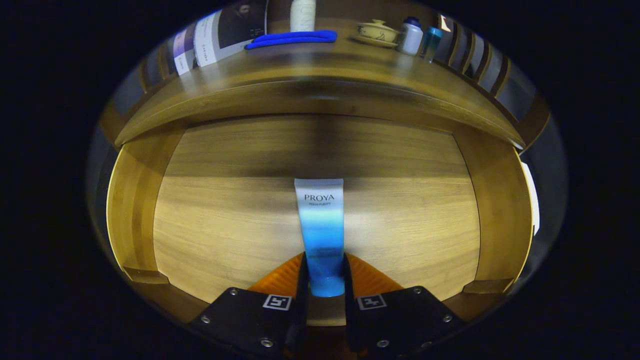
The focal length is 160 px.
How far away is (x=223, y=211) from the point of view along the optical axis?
0.15 metres

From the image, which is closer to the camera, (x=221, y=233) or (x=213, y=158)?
(x=221, y=233)

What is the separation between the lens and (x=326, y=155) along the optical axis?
18.4 centimetres

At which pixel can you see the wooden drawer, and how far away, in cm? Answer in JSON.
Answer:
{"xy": [225, 220], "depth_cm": 14.9}

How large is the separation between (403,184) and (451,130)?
0.552ft

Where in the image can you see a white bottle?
(302,15)

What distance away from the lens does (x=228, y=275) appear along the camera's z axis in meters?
0.13

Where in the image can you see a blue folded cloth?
[292, 38]

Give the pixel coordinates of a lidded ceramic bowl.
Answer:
[376, 32]

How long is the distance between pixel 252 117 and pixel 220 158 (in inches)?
3.36

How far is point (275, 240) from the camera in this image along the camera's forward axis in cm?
14.6

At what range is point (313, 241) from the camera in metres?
0.13

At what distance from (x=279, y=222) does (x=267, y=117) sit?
16.5 centimetres

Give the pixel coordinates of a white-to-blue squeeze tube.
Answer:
[321, 225]

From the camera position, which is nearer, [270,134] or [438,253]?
[438,253]

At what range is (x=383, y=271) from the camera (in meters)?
0.14

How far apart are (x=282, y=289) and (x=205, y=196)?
15.0 centimetres

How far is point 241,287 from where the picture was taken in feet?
0.40

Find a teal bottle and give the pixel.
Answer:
(430,42)

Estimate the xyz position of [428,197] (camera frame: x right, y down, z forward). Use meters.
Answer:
(0.126, 0.015, 0.170)

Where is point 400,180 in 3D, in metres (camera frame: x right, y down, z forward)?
(0.088, -0.008, 0.177)

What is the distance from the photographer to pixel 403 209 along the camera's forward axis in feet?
0.54

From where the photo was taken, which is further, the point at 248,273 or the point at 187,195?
the point at 187,195
